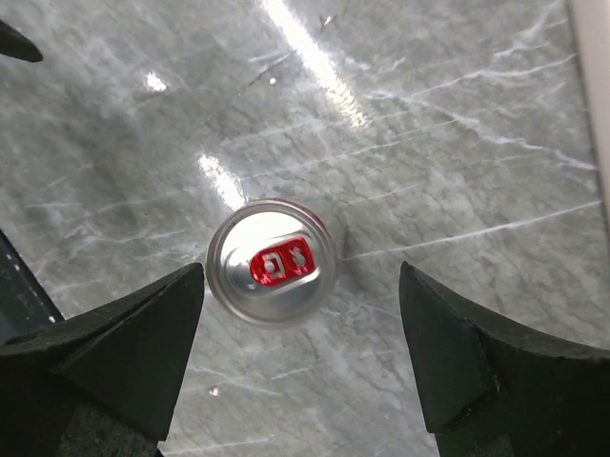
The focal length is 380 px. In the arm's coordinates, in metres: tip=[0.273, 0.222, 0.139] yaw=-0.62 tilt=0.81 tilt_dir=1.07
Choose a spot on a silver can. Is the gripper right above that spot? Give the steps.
Silver can: pixel (274, 254)
Spot straight below the gripper: (298, 273)
Error right in the image ≈ -0.009 m
Error up in the image ≈ 0.007 m
Image right, in the arm's axes = (cos(yaw), sin(yaw)) = (cos(-0.62), sin(-0.62)) = (0.814, -0.581)
Image up, in the arm's axes = (-sin(yaw), cos(yaw)) = (0.581, 0.814)
Move = error right * image right + error up * image up = -0.009 * (0.814, -0.581) + 0.007 * (0.581, 0.814) = (-0.003, 0.011) m
Goal = tip + move = (0.273, 0.222) + (-0.003, 0.011) = (0.270, 0.233) m
Length of the move = sqrt((-0.003)^2 + 0.011^2) = 0.011 m
Lined up (within 0.02 m)? 0.011 < 0.02, so yes
